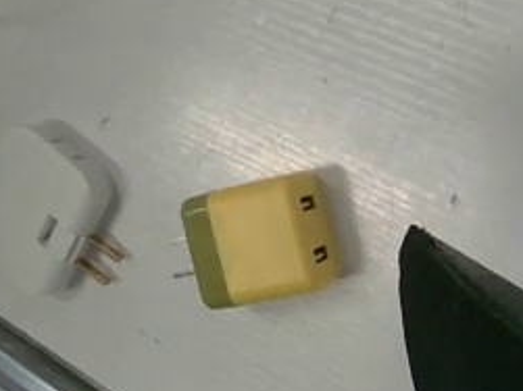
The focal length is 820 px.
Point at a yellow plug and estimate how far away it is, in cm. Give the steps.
Position in the image: (269, 242)
Endpoints: (190, 258), (336, 224)
Span in pixels = sqrt((336 - 190)^2 + (258 - 224)^2) = 150 px
Real span: about 5.3 cm
Depth = focal length * real span / span in pixels = 820 * 5.3 / 150 = 29.0 cm
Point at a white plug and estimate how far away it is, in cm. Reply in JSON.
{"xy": [48, 200], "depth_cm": 34.2}
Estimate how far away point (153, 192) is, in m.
0.331
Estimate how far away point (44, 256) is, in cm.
34.6
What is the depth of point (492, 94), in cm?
25.6
